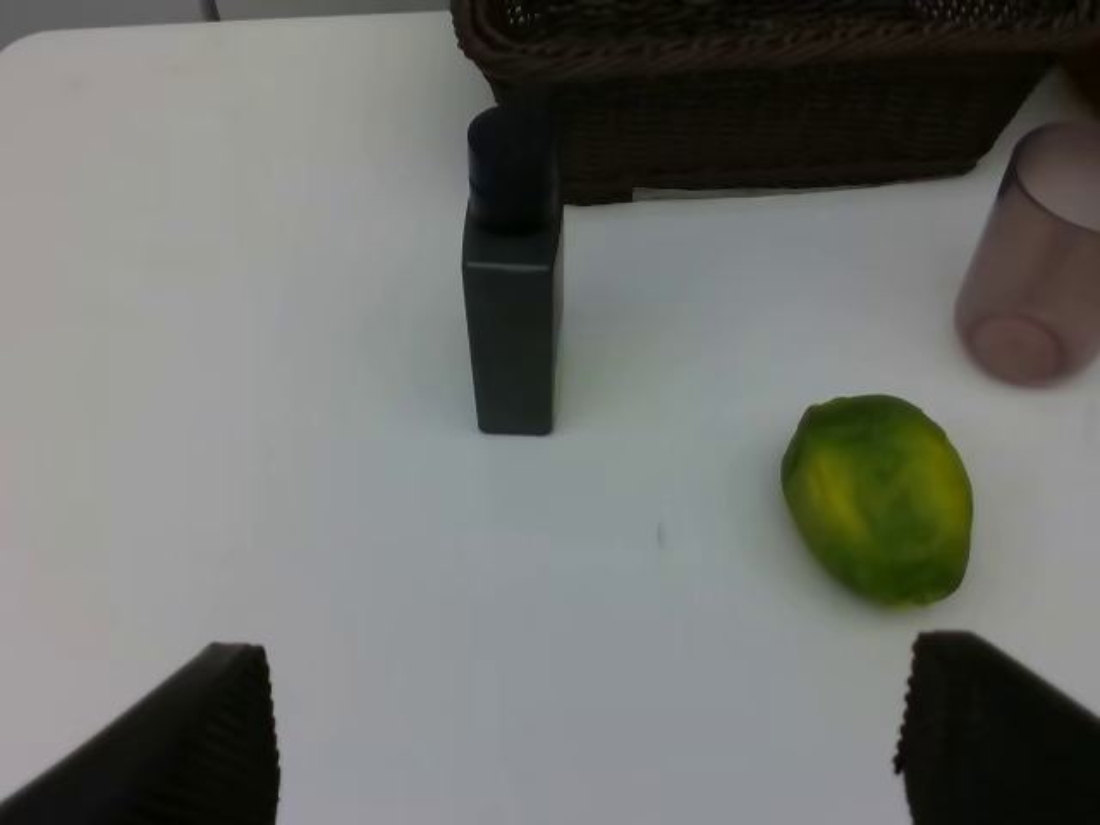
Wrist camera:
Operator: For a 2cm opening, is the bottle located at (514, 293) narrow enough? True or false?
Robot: false
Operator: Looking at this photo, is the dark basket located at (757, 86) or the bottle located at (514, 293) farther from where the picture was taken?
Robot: the dark basket
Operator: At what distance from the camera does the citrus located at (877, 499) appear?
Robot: 38cm
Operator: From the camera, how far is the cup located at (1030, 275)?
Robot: 42cm
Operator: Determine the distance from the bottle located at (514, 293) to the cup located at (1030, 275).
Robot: 21cm
